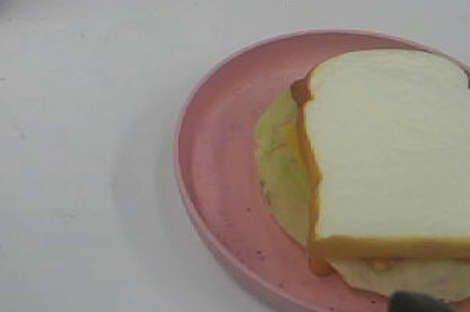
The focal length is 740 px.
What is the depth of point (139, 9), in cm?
53.1
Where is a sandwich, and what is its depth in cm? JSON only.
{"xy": [388, 173], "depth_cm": 36.9}
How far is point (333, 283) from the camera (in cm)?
37.8
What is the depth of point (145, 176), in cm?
43.0
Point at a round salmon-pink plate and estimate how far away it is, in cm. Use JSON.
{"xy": [216, 170], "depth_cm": 42.5}
